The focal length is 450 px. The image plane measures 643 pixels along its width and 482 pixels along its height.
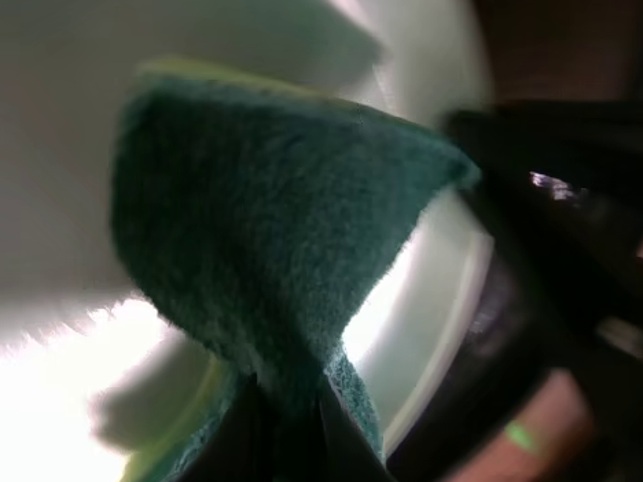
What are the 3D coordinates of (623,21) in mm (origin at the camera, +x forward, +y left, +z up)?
(159, -103, 75)

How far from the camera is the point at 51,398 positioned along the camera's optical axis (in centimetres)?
10.2

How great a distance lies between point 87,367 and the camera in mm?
104

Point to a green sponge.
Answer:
[269, 239]

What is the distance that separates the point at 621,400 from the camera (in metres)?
0.083

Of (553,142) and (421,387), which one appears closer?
(553,142)

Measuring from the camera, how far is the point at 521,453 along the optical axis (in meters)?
0.260

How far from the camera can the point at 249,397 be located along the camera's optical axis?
78 millimetres

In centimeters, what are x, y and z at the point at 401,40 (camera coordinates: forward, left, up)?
(11.7, -2.1, 5.2)

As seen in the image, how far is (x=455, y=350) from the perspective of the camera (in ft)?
0.612

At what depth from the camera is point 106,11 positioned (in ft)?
0.266

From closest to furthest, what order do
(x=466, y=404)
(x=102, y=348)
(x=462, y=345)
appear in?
1. (x=102, y=348)
2. (x=462, y=345)
3. (x=466, y=404)

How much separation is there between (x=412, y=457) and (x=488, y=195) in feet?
0.454

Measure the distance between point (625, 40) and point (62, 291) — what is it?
0.643 feet

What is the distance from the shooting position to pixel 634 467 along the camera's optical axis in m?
0.083

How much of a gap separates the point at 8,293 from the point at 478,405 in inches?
7.80

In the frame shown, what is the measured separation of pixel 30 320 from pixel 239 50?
7.5 centimetres

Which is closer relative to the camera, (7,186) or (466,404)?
(7,186)
